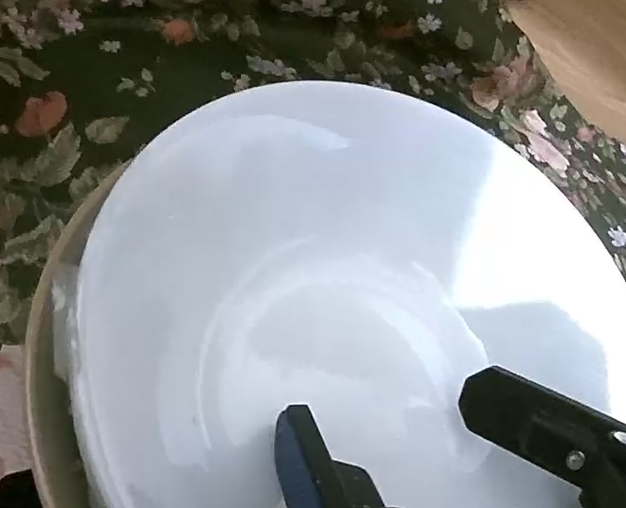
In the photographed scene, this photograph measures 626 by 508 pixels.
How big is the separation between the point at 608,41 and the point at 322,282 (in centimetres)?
42.5

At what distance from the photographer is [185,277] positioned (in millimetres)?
114

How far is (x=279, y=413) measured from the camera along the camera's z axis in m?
0.129

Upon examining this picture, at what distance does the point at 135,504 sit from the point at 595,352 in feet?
0.429

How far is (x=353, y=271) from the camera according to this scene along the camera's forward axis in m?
0.152

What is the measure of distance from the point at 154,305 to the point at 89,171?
9.9cm

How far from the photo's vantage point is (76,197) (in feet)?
0.560

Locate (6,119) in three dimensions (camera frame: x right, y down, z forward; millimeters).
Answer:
(-122, -58, 187)

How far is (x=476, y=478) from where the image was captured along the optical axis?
140 mm

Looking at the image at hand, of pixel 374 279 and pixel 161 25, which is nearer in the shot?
pixel 374 279

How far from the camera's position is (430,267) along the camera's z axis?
0.159m

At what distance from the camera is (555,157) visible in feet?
1.189

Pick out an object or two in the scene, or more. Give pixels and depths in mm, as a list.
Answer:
- deep glossy white bowl (326, 316): 146 mm
- tan-rimmed plate (47, 387): 81 mm

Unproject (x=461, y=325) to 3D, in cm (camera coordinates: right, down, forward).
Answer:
(4.6, 2.1, 15.9)

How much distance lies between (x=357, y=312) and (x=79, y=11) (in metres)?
0.195

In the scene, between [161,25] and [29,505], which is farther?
[161,25]

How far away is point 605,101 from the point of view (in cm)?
45.3

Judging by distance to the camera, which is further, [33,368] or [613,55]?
[613,55]
